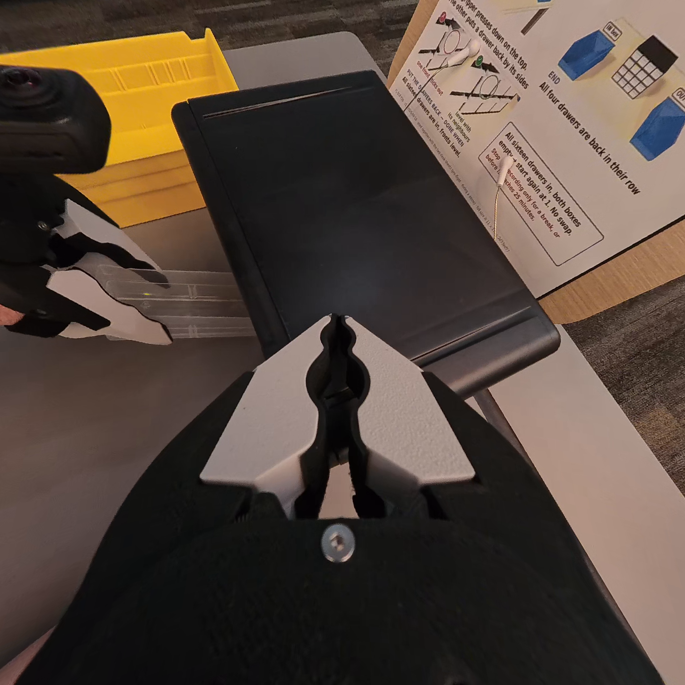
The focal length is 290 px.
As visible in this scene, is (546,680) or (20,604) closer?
(546,680)

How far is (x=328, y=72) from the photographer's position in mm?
553

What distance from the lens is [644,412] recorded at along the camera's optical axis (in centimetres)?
115.3

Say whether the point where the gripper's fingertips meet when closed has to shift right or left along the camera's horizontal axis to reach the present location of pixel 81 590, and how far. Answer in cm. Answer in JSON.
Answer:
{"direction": "left", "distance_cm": 4.2}

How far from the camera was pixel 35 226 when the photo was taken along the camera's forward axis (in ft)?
0.558

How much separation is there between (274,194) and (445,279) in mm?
120

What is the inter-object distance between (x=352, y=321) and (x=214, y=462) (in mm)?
76

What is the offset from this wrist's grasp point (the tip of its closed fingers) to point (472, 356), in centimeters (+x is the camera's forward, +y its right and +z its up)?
(0.6, 7.4, -2.1)

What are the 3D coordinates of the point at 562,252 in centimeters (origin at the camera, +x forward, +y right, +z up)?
(23.3, 17.8, 7.3)

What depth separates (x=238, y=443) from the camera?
7.2cm

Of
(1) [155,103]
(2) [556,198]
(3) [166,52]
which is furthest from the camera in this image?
(1) [155,103]

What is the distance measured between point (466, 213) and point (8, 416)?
499mm

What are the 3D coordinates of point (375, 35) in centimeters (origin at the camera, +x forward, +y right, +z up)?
(184.2, 21.4, 196.8)

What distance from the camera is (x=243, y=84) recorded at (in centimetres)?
52.2

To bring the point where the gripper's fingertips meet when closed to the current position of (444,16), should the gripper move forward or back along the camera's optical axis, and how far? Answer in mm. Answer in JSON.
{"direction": "forward", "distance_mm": 113}

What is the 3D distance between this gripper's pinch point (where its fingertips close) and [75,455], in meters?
0.356

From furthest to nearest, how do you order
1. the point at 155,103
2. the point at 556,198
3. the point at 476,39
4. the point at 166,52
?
1. the point at 155,103
2. the point at 166,52
3. the point at 476,39
4. the point at 556,198

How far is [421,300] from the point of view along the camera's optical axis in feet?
0.549

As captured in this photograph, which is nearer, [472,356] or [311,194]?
[472,356]

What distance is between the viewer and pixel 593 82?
0.197m

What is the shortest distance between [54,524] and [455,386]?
1.347 feet

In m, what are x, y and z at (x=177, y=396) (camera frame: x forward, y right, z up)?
(0.341, -0.196, -0.064)

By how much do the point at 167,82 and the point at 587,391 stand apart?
29.53 inches

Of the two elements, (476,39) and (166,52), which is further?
(166,52)

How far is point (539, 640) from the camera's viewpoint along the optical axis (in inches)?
1.57

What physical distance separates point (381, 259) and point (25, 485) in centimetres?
42.5

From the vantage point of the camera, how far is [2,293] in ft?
0.509
